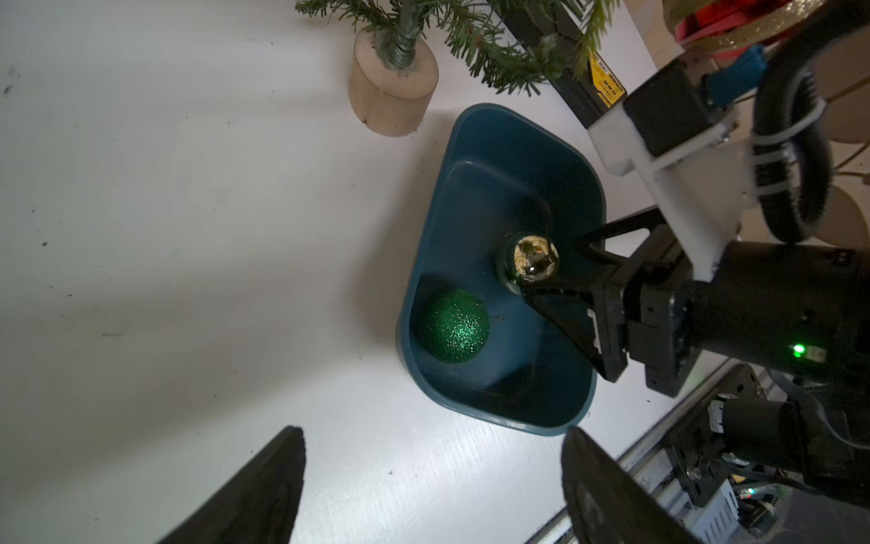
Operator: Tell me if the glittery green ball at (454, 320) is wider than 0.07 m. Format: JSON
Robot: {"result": false}
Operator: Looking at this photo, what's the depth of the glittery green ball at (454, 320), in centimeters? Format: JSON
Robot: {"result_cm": 22.6}
